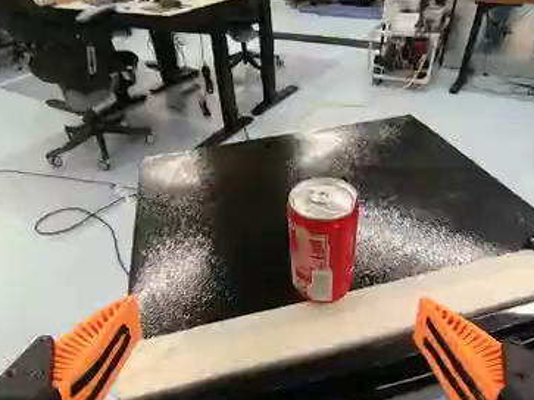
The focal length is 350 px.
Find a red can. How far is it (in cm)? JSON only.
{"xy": [322, 202], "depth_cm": 27.6}
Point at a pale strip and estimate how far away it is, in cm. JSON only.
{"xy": [296, 333], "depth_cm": 30.9}
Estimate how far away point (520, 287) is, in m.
0.328
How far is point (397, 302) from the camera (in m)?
0.326
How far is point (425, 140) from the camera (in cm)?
54.7
